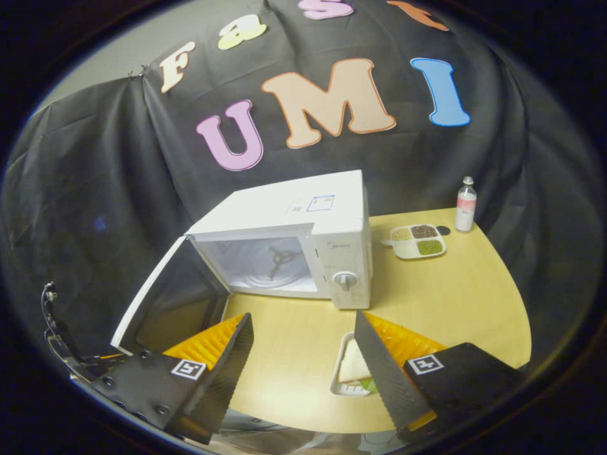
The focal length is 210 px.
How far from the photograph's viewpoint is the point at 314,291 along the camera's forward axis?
1.466 ft

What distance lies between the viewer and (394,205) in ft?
2.151

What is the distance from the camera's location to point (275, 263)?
578 millimetres

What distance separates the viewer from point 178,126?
64.0 cm

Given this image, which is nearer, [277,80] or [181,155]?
[277,80]

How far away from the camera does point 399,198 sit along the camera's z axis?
0.634 m

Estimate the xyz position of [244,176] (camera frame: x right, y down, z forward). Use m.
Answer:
(-0.226, -0.222, 0.733)

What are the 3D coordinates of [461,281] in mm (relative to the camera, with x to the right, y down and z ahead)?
(368, 138, 348)

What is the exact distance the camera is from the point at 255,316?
46.1 cm

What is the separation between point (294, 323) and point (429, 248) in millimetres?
409

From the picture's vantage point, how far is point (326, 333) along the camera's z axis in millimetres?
367

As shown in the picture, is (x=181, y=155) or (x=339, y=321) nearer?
(x=339, y=321)

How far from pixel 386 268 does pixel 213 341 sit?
473mm

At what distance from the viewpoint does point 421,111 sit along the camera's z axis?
43.3 centimetres

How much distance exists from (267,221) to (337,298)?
0.220m

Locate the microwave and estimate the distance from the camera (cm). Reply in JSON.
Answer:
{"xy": [300, 215], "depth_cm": 35.0}

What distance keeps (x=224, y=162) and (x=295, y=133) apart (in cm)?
31.3

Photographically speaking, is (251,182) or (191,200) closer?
(251,182)

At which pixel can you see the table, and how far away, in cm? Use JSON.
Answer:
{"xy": [452, 297], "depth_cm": 32.7}
